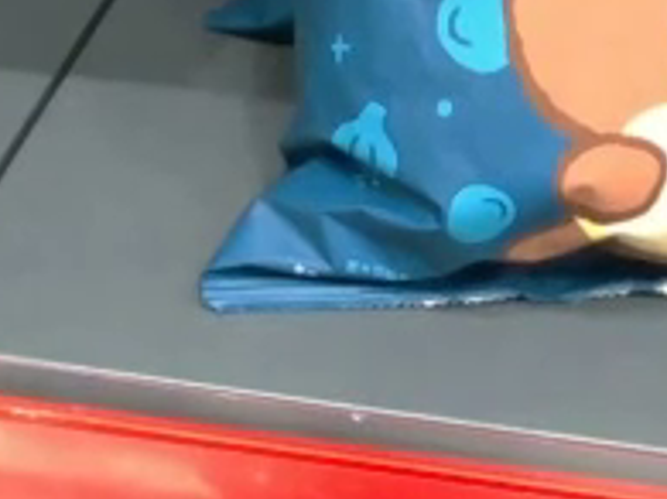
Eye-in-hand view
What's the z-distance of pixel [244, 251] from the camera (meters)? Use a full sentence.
The estimated depth of pixel [244, 251] from the camera is 0.25 m.

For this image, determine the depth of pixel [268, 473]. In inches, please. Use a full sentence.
Pixel [268, 473] sits 9 in from the camera.

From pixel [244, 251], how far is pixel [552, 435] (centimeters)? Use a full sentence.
The Euclidean distance from pixel [244, 251] to pixel [552, 435] measures 8 cm.

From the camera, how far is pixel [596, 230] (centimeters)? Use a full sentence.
Pixel [596, 230] lies at roughly 23 cm from the camera.

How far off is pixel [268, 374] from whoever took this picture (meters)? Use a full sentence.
The camera is separated from pixel [268, 374] by 0.23 m.

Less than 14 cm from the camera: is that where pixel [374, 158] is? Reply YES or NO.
NO

